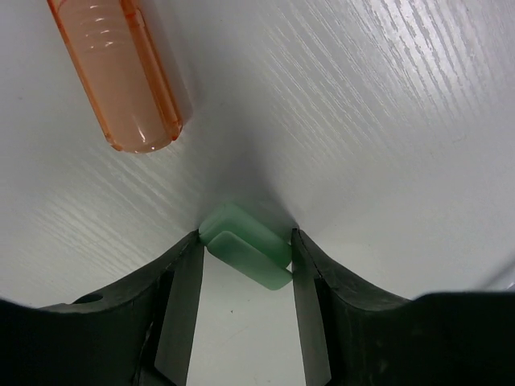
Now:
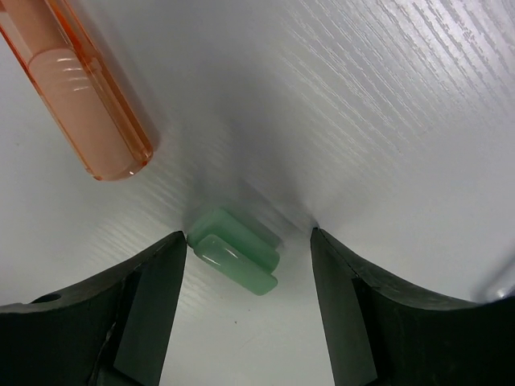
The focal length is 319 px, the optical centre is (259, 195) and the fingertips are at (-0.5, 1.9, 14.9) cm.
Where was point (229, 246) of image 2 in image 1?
[245, 242]
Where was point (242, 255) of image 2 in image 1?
[258, 251]
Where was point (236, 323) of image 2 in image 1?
[231, 313]
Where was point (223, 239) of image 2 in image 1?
[238, 235]
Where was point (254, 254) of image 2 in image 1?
[271, 249]
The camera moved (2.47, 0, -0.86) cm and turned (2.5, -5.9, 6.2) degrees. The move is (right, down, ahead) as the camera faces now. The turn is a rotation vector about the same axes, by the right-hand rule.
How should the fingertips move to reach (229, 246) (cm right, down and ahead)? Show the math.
In image 1: (245, 242)
Lens distortion: small
Corrected for the turn = (245, 242) rotated by (-2.5, 5.9, -6.2) degrees = (284, 256)
Shift in x = 284 − 229 = 55 px
Pixels from centre = 284 − 259 = 25 px
Depth = (focal length × move right − pixels from centre × move ahead) ÷ shift = (319 × 2.47 − 25 × (-0.86)) ÷ 55 = (787.93 − (-21.5)) ÷ 55 = 809.43 ÷ 55 = 14.7 cm
Right of the camera = (x − centre x) × depth ÷ focal length = (229 − 259) × 14.7 ÷ 319 = -1.4 cm
Down from the camera = (y − centre y) × depth ÷ focal length = (246 − 195) × 14.7 ÷ 319 = 2.4 cm
From the fingertips = (right, down, depth) − fingertips = (-1.4, 2.4, 14.7) − (-0.5, 1.9, 14.9) = (-0.9, 0.5, -0.2) cm
Is that point where the fingertips would close? yes
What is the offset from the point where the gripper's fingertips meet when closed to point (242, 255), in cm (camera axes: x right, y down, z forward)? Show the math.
In image 1: (258, 251)
Lens distortion: small
Corrected for the turn = (258, 251) rotated by (-2.5, 5.9, -6.2) degrees = (298, 264)
Shift in x = 298 − 242 = 56 px
Pixels from centre = 298 − 259 = 39 px
Depth = (focal length × move right − pixels from centre × move ahead) ÷ shift = (319 × 2.47 − 39 × (-0.86)) ÷ 56 = (787.93 − (-33.54)) ÷ 56 = 821.47 ÷ 56 = 14.7 cm
Right of the camera = (x − centre x) × depth ÷ focal length = (242 − 259) × 14.7 ÷ 319 = -0.8 cm
Down from the camera = (y − centre y) × depth ÷ focal length = (255 − 195) × 14.7 ÷ 319 = 2.8 cm
From the fingertips = (right, down, depth) − fingertips = (-0.8, 2.8, 14.7) − (-0.5, 1.9, 14.9) = (-0.3, 0.9, -0.2) cm
Is that point where the fingertips would close? yes
